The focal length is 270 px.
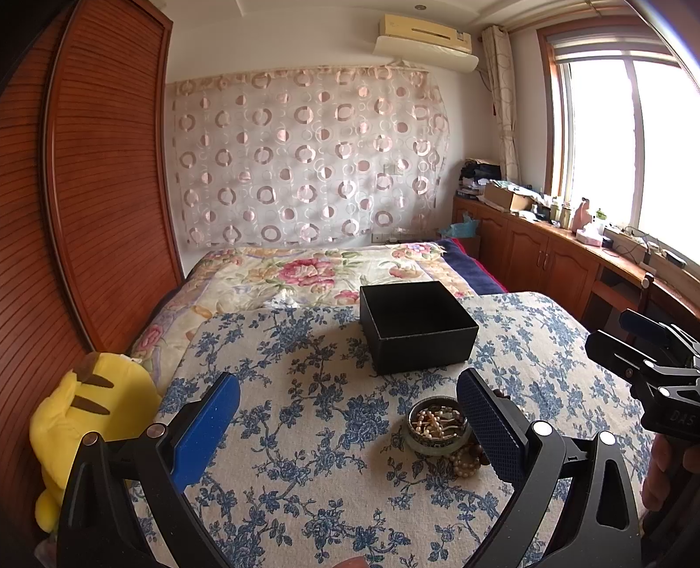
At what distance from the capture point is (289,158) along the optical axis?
189.9 cm

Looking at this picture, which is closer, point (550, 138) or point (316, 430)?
point (316, 430)

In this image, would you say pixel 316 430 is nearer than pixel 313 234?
Yes

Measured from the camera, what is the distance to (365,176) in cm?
206.2

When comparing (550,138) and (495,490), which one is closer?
(495,490)

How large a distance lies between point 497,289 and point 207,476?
1214 mm

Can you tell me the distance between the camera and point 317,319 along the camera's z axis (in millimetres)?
420

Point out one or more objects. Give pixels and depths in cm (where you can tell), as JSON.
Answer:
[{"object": "small round dish", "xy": [437, 426], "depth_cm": 22.4}, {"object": "floral quilt", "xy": [314, 275], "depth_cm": 124.2}, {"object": "slatted wooden wardrobe", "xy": [86, 196]}, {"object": "open black box", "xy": [418, 332]}, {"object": "yellow plush toy", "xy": [92, 420]}]

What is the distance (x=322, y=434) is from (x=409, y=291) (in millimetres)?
247

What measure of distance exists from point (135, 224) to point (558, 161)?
2.58 m

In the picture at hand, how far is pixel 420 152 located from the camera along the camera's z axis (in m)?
2.00

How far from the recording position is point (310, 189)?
2037 mm

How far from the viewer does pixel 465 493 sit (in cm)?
16.9

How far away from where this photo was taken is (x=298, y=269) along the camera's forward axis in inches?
51.32

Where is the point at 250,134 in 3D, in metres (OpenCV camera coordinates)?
(-0.762, -1.158, 1.756)

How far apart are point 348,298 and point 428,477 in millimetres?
847

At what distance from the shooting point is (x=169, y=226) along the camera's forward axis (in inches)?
43.29

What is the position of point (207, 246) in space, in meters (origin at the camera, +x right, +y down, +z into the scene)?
(-1.210, -0.334, 2.058)
